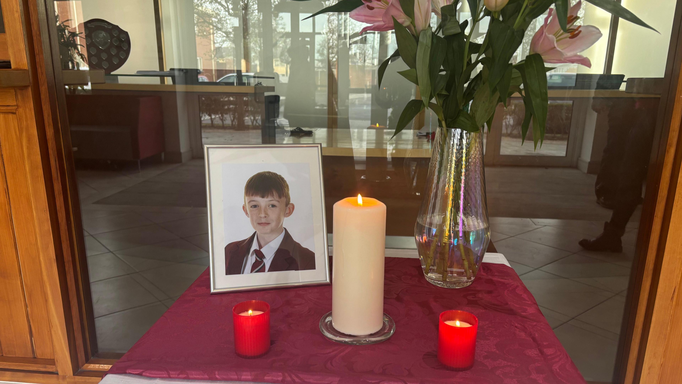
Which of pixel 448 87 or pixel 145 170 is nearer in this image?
pixel 448 87

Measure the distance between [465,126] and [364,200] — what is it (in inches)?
7.8

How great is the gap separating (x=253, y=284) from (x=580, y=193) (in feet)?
3.10

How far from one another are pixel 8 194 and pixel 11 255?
168mm

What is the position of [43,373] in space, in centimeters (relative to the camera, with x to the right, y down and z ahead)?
(-84, 51, 125)

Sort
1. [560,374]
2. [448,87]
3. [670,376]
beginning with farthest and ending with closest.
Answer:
[670,376], [448,87], [560,374]

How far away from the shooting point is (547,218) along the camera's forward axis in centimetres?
124

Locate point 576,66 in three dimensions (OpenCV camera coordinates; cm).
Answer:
(59, -31, 112)

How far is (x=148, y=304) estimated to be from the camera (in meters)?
1.47

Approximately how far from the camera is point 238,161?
2.37 ft

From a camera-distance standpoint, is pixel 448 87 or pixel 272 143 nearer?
pixel 448 87

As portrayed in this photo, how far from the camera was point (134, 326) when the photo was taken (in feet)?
4.68

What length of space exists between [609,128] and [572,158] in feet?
0.37

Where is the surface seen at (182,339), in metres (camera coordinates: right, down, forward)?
(-0.21, 0.19, 0.58)

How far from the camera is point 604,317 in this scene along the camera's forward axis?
3.99 ft

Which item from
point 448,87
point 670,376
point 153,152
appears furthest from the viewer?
point 153,152

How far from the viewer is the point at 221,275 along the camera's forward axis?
2.31ft

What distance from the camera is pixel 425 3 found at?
58cm

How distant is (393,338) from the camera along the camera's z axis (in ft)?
1.91

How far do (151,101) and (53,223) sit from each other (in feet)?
1.37

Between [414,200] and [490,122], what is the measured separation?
56 cm

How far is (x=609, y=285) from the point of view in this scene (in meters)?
1.20
